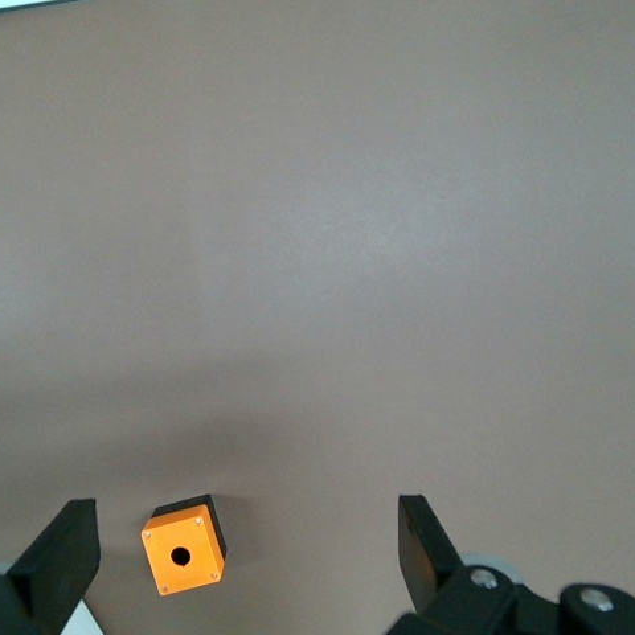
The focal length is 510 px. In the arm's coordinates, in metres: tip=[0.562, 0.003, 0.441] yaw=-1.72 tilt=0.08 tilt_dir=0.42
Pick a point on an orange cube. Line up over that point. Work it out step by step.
Orange cube: pixel (181, 545)
Spot straight below the gripper: (286, 352)
Gap right in the image: about -0.117 m
Gap up in the image: about -0.205 m
Image right, in the arm's axes = (cos(yaw), sin(yaw)) = (cos(-1.72), sin(-1.72)) = (-0.149, -0.989)
Image up, in the arm's axes = (-sin(yaw), cos(yaw)) = (0.989, -0.149)
Move = gap right * image right + gap up * image up = -0.117 * (-0.149, -0.989) + (-0.205) * (0.989, -0.149) = (-0.185, 0.146) m
Target = tip + move = (0.562, 0.003) + (-0.185, 0.146) = (0.377, 0.149) m
Length of the move = sqrt((-0.185)^2 + 0.146^2) = 0.236 m
Lined up already (within 0.02 m)? 0.236 >= 0.02, so no
